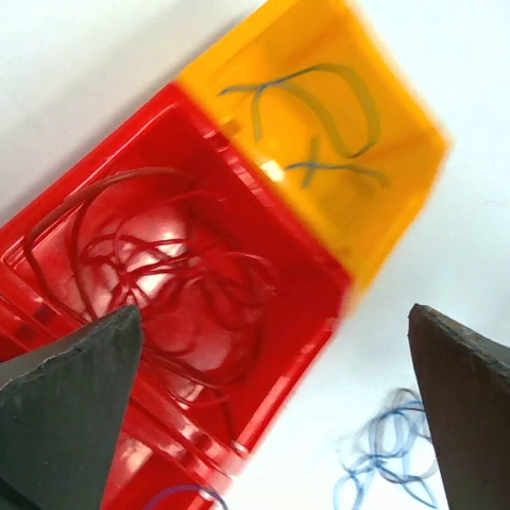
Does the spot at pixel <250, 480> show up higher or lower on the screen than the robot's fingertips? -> Lower.
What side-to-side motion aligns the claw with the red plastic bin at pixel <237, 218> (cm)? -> Left 2.6 cm.
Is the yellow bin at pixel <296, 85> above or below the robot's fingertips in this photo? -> Above.
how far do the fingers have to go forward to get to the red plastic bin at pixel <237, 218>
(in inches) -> About 4.2 in.
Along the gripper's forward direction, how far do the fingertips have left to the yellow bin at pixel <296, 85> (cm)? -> About 22.4 cm.
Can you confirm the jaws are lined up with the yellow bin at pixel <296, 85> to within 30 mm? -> No.
